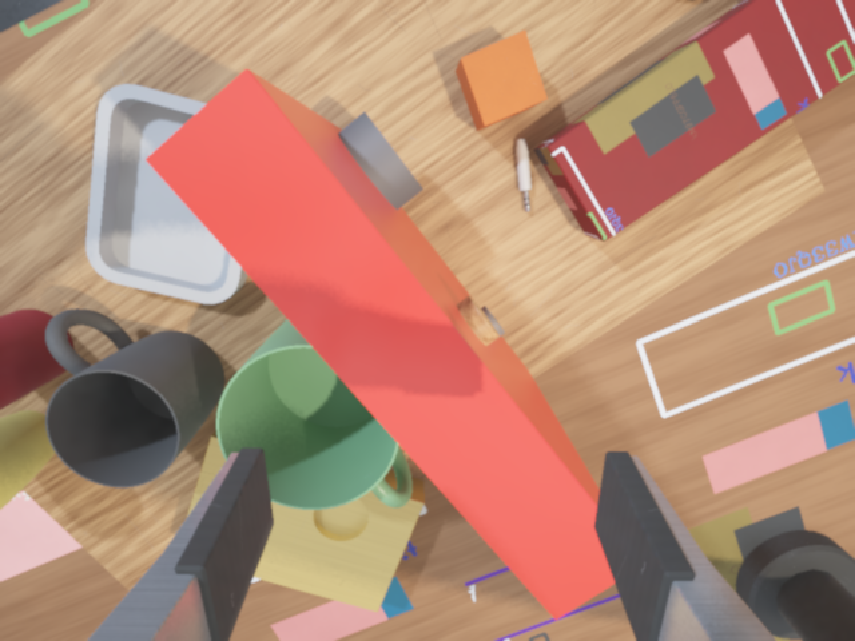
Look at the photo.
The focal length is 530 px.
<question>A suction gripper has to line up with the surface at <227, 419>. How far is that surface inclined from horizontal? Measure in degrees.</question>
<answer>90</answer>
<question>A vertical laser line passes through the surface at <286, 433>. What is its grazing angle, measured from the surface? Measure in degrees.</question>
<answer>1</answer>
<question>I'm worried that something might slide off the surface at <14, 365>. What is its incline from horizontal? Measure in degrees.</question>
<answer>90</answer>
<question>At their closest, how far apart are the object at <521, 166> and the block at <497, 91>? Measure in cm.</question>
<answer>1.4</answer>
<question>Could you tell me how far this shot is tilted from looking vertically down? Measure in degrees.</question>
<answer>16</answer>
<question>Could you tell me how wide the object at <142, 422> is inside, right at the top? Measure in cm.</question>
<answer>6.9</answer>
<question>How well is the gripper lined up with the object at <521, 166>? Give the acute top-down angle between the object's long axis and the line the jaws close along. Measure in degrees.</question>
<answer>81</answer>
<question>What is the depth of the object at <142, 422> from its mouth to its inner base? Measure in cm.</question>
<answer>7.9</answer>
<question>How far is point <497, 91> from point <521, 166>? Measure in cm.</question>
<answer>5.4</answer>
